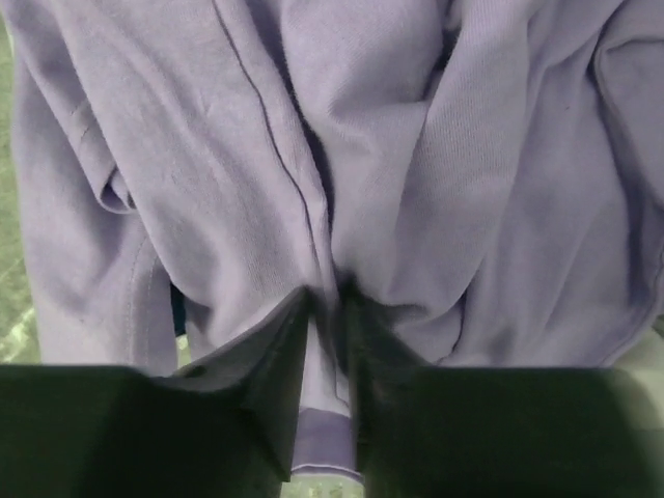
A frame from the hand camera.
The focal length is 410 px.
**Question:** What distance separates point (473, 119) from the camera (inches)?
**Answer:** 4.3 inches

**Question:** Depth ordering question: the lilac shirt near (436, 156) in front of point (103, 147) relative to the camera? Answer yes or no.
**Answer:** yes

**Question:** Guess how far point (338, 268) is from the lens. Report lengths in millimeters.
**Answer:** 130 millimeters

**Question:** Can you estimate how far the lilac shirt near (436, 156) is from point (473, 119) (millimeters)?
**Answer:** 13 millimeters

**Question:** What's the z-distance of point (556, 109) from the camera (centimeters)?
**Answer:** 13.2 centimeters

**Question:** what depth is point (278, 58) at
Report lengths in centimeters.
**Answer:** 11.1 centimeters

